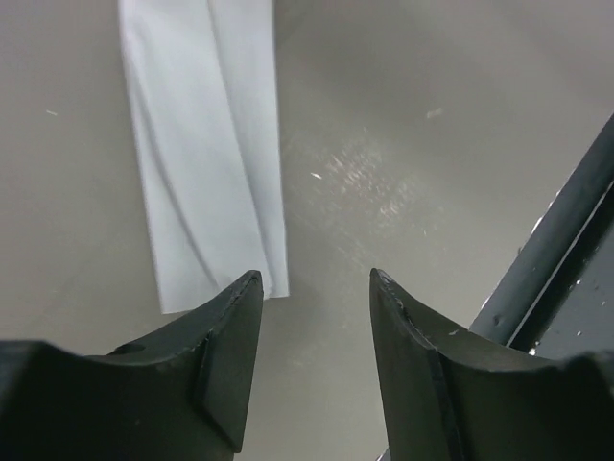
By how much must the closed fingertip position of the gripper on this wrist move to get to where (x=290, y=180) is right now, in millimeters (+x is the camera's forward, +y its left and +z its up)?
(48, 12, 46)

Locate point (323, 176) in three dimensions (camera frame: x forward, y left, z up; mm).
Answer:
(201, -6, 29)

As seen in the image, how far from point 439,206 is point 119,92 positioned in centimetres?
17.9

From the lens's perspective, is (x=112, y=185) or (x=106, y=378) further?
(x=112, y=185)

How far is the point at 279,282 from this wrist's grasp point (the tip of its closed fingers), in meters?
0.05

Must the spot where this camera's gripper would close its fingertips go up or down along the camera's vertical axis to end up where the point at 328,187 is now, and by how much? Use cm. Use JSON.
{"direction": "up", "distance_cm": 4.2}

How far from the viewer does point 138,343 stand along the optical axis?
3.09 inches

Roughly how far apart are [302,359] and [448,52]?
191 mm

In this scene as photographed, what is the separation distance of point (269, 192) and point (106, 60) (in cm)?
10.3

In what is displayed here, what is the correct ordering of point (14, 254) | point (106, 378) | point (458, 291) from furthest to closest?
point (458, 291) → point (14, 254) → point (106, 378)

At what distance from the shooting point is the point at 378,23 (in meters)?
0.21

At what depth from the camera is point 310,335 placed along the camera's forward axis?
0.647 feet

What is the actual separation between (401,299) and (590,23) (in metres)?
0.24

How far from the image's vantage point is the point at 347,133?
0.20 metres

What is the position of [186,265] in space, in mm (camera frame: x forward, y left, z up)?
(187, 63, -17)

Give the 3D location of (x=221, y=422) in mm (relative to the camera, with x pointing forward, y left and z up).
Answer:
(87, 21, -45)

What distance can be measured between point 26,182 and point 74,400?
0.18 metres

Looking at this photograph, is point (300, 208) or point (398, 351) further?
point (300, 208)

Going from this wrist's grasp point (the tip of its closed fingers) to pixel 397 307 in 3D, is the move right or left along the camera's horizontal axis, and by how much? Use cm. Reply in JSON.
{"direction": "right", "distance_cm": 2.2}

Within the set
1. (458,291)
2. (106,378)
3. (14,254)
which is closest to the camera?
(106,378)

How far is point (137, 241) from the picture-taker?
183 millimetres

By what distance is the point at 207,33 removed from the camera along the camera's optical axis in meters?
0.19

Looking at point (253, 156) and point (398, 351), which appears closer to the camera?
point (398, 351)

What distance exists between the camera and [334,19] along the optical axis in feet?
0.67

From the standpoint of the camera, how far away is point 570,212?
9.24 inches

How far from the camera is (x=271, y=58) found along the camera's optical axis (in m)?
0.20

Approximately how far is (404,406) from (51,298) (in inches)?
6.69
